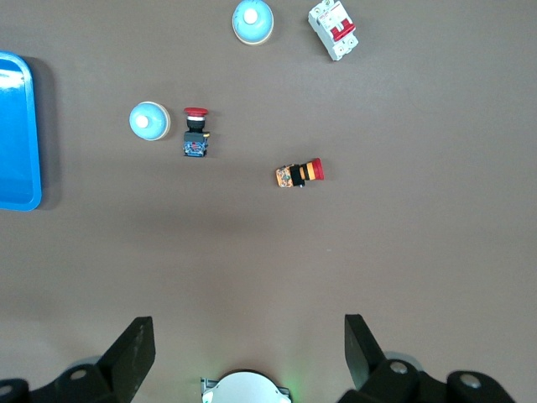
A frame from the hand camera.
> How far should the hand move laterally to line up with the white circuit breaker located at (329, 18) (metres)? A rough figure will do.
Right by 0.09 metres.
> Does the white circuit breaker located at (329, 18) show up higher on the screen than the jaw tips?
Yes.
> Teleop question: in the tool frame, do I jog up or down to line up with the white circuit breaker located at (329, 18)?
Up.
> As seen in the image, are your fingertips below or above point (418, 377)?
Above.
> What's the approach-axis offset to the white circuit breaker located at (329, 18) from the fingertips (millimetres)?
About 311 millimetres.
